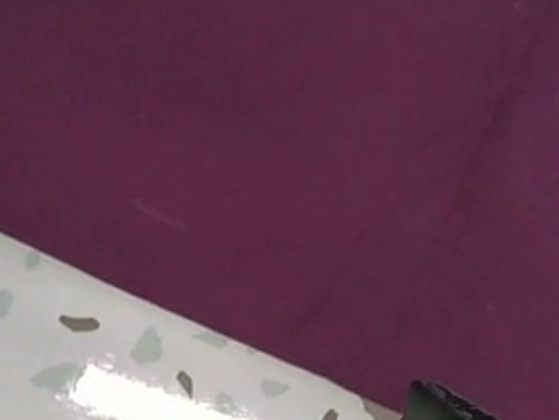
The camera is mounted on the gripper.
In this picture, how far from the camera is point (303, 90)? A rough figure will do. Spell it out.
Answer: thirty centimetres
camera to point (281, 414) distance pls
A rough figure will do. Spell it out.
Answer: thirty-two centimetres
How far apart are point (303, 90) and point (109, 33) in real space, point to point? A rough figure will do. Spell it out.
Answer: seven centimetres
